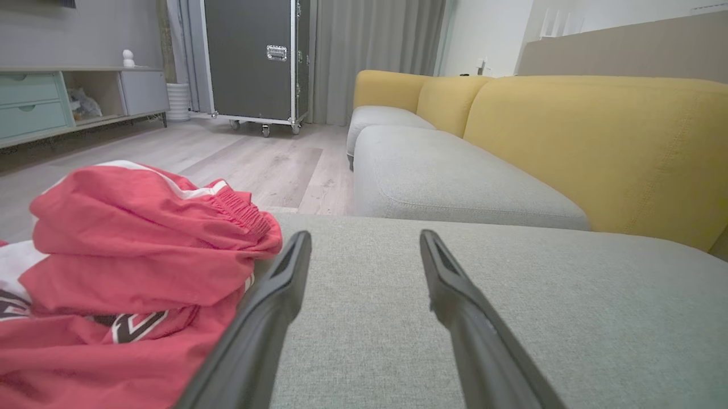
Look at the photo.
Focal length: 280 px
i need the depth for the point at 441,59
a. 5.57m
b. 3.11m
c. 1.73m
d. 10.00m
b.
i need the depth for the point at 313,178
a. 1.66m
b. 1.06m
a.
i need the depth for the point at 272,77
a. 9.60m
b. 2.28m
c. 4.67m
b.
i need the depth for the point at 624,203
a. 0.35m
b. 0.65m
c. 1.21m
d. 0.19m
b.
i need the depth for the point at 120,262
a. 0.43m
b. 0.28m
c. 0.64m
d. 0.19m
d.
